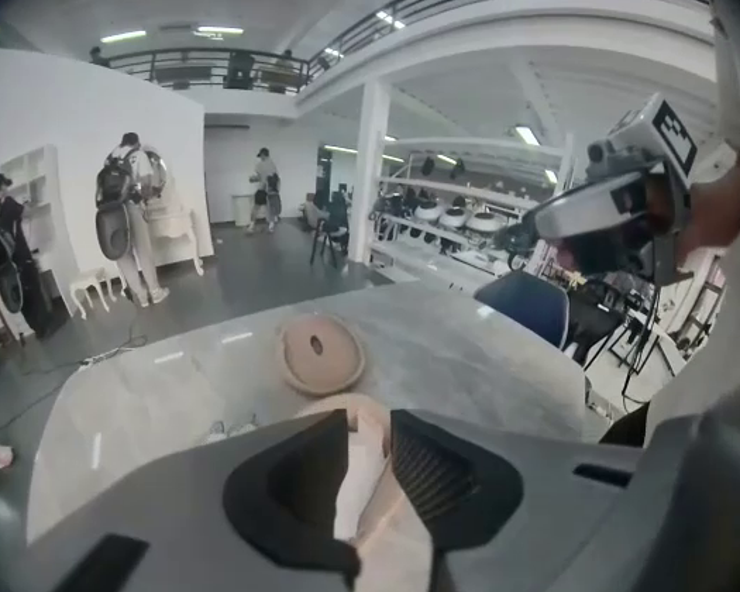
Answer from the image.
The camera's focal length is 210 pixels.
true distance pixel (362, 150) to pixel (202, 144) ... 1.99 meters
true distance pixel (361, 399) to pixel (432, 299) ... 0.50 meters
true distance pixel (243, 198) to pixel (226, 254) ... 2.07 meters
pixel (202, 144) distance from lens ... 1.86 meters
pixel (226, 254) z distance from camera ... 2.83 meters
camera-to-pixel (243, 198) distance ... 4.08 meters
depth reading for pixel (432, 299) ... 0.69 meters
